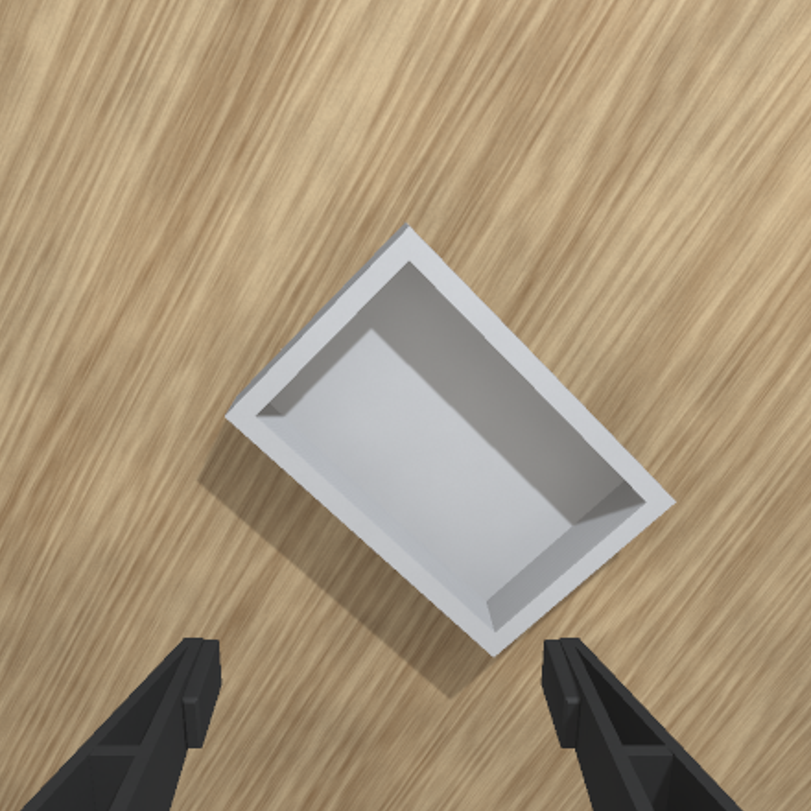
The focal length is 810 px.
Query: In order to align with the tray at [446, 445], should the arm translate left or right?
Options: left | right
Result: right
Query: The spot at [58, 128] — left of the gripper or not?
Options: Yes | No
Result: Yes
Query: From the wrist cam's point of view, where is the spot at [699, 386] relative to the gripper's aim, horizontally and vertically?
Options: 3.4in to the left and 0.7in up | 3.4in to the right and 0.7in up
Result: 3.4in to the right and 0.7in up
